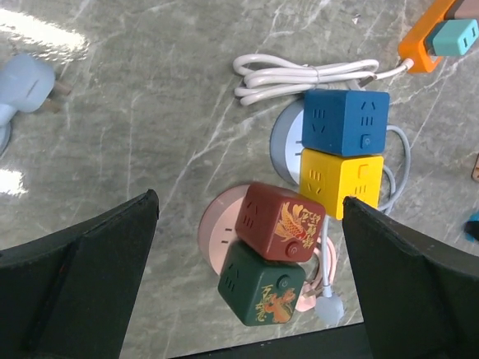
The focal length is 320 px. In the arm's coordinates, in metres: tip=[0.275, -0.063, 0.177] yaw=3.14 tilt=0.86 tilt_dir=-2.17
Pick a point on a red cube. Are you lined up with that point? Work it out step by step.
Red cube: at (278, 223)
Spot straight below the gripper: (155, 150)
Gap right in the image ≈ 0.075 m
Gap up in the image ≈ -0.056 m
Image right, in the arm's axes = (cos(yaw), sin(yaw)) = (cos(3.14), sin(3.14)) = (-1.000, 0.002)
Image up, in the arm's axes = (-sin(yaw), cos(yaw)) = (-0.002, -1.000)
Move = gap right × image right + gap up × image up = 0.075 × (-1.000, 0.002) + (-0.056) × (-0.002, -1.000) = (-0.075, 0.056) m
Goal = tip + move = (0.275, -0.063) + (-0.075, 0.056) = (0.200, -0.007) m
Length of the move = √((-0.075)² + 0.056²) = 0.094 m
Lined up (within 0.02 m)? 0.094 ≥ 0.02, so no
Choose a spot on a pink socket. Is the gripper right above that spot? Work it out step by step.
Pink socket: at (216, 233)
Spot straight below the gripper: (155, 150)
Gap right in the image ≈ 0.045 m
Gap up in the image ≈ -0.081 m
Image right, in the arm's axes = (cos(yaw), sin(yaw)) = (cos(3.14), sin(3.14)) = (-1.000, 0.002)
Image up, in the arm's axes = (-sin(yaw), cos(yaw)) = (-0.002, -1.000)
Move = gap right × image right + gap up × image up = 0.045 × (-1.000, 0.002) + (-0.081) × (-0.002, -1.000) = (-0.045, 0.081) m
Goal = tip + move = (0.275, -0.063) + (-0.045, 0.081) = (0.230, 0.018) m
Length of the move = √((-0.045)² + 0.081²) = 0.093 m
Lined up (within 0.02 m)? 0.093 ≥ 0.02, so no
